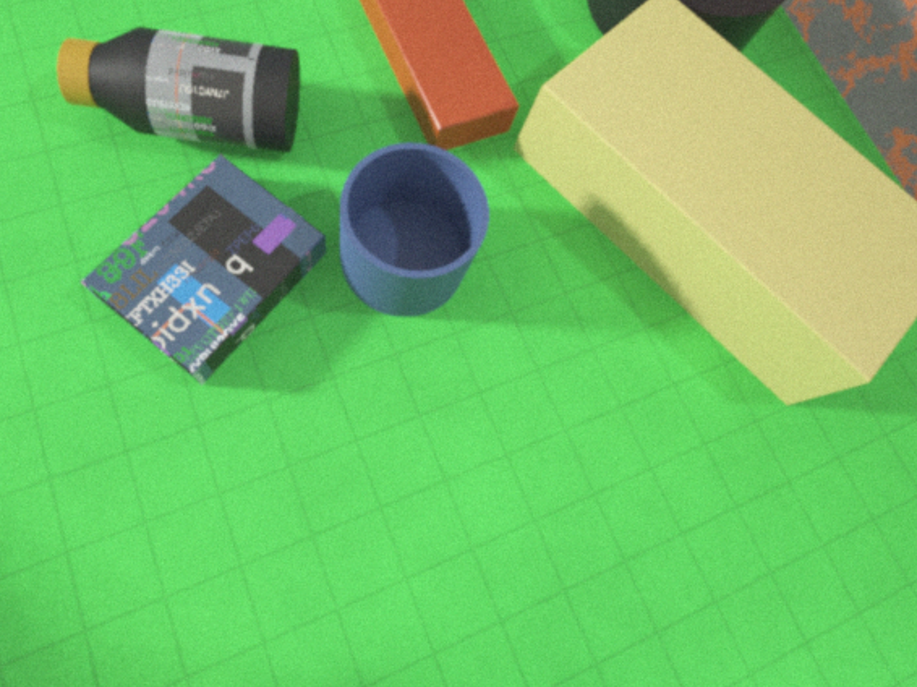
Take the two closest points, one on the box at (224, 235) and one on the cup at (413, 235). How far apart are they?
0.7 cm.
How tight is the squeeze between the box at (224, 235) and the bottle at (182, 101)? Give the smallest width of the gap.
0.8 cm.
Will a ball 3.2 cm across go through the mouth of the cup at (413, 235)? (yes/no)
Yes.
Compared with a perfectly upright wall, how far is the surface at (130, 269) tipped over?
90 deg.
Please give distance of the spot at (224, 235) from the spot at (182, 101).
6.3 cm.
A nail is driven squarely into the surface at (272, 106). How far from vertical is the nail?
43 deg.
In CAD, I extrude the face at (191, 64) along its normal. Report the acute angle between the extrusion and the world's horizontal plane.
80 deg.
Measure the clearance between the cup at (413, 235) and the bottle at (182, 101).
4.2 cm.
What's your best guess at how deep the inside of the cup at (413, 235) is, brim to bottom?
4.8 cm.
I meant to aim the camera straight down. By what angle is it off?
19 deg.
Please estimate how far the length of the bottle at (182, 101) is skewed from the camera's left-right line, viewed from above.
3 deg.
